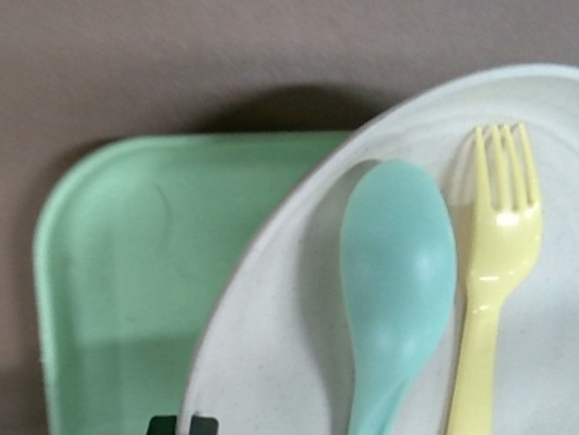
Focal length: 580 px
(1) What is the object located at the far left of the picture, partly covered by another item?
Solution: A green tray
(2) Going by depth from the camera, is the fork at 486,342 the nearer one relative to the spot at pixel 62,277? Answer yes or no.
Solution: No.
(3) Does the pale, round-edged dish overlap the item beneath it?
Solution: Yes, it does
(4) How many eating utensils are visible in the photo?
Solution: Two utensils
